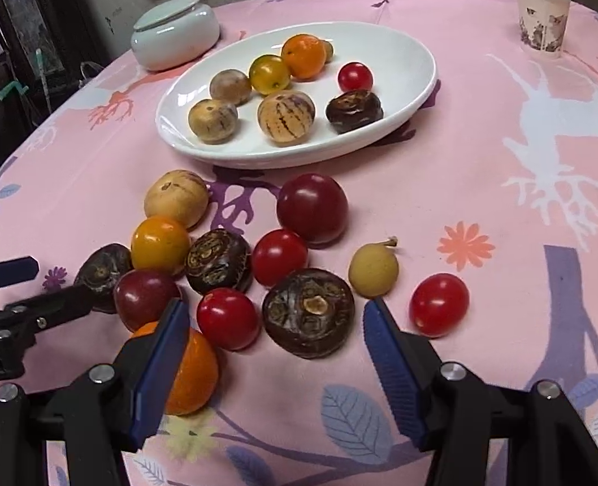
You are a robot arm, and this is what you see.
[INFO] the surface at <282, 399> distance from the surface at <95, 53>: 159.8 cm
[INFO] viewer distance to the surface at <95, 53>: 115.5 cm
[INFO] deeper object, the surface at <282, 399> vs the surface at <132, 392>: The surface at <282, 399>
